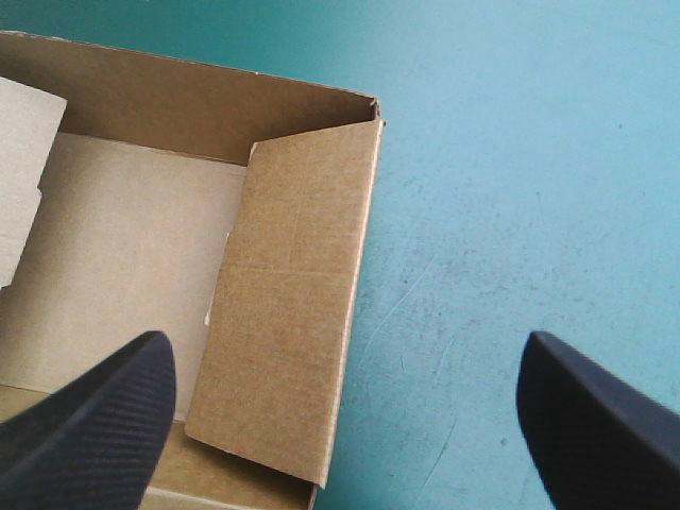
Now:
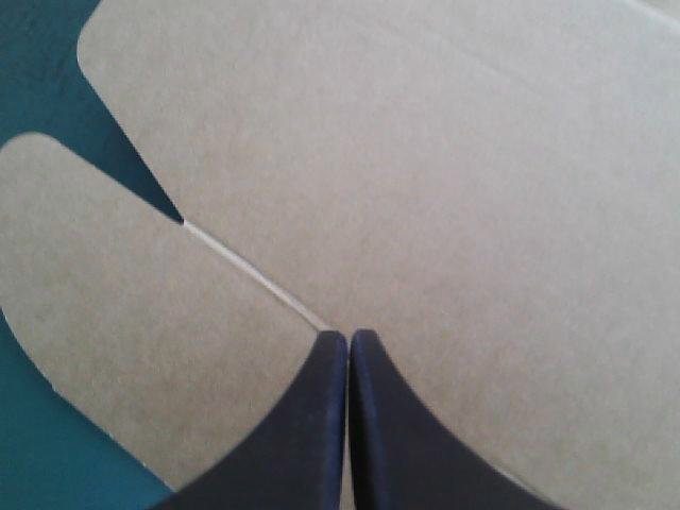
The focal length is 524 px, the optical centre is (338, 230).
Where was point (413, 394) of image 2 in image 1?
on the gripper
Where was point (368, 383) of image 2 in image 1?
on the gripper
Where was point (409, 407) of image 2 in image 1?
on the gripper
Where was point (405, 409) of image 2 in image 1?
on the gripper
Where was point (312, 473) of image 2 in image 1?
on the gripper
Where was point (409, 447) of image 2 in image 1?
on the gripper
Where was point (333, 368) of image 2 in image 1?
on the gripper
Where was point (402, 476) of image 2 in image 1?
on the gripper
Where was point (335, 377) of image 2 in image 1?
on the gripper
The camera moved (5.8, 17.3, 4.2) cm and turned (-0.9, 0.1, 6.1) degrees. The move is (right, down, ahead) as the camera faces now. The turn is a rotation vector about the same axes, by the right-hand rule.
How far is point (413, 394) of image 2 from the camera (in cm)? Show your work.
Same point in image 1: it moves with the camera, so can't triangulate
Depth ≈ 9.1 cm
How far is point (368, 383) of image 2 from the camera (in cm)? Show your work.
Same point in image 1: it moves with the camera, so can't triangulate
Depth ≈ 9.3 cm
